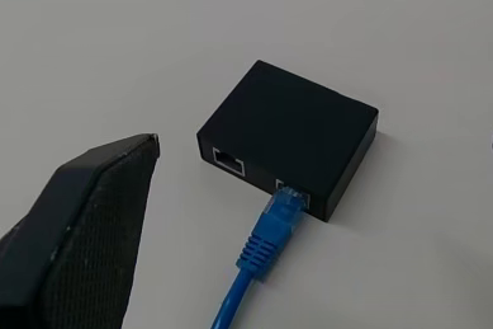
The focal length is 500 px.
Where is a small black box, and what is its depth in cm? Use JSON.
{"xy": [288, 131], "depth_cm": 17.6}
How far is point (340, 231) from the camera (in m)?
0.172
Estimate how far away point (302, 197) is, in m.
0.165
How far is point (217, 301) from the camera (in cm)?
15.5
